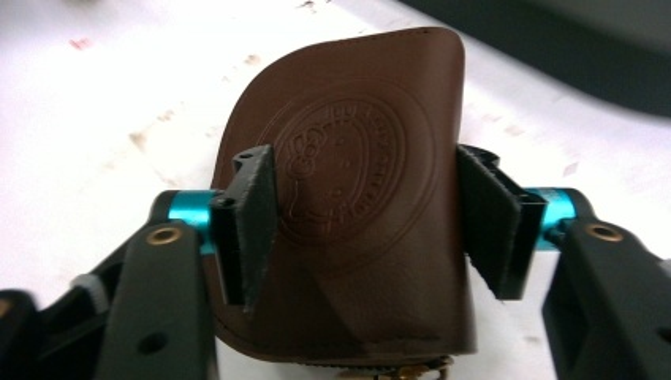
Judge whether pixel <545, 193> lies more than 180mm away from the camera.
No.
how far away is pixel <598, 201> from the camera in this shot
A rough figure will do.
~123mm.
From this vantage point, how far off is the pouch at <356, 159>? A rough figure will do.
~98mm.
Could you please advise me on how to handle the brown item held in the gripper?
Please hold it gently but firmly by its sides, so that it doesn't slip or get scratched.
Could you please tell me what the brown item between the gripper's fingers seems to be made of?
Leather or imitation leather
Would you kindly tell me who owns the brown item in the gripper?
I'm sorry, but I can't tell who owns it from the photo.
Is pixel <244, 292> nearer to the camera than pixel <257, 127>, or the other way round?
Pixel <244, 292>.
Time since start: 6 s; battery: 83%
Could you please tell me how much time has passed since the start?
6 seconds
